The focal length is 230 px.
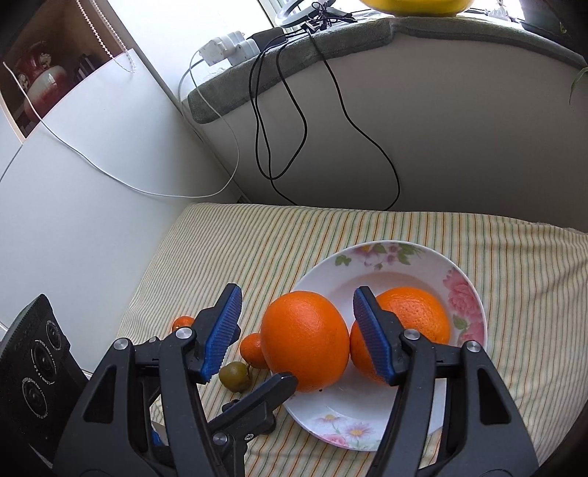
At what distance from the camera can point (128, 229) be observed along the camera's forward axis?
36.6cm

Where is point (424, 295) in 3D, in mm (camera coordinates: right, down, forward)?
(87, 43, 130)

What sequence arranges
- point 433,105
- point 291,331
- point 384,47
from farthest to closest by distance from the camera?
point 433,105 > point 384,47 > point 291,331

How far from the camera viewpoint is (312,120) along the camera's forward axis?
1.078 ft

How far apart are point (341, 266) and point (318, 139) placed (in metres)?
0.24

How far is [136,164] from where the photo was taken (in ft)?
1.20

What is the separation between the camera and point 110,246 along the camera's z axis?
13.15 inches

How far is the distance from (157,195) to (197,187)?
109mm

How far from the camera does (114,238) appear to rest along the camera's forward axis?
0.34m

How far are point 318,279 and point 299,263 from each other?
58mm

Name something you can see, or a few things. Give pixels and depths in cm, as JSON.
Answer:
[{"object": "floral plate", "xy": [474, 312], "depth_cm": 12.3}]

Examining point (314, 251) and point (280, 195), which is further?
point (280, 195)

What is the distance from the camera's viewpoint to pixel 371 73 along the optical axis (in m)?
0.23

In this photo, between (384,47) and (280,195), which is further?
(280,195)

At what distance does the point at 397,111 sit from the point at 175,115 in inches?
18.17

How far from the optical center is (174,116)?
1.370 ft

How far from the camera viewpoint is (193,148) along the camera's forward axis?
477mm

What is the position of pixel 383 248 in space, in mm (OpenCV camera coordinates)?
(78, 15, 190)
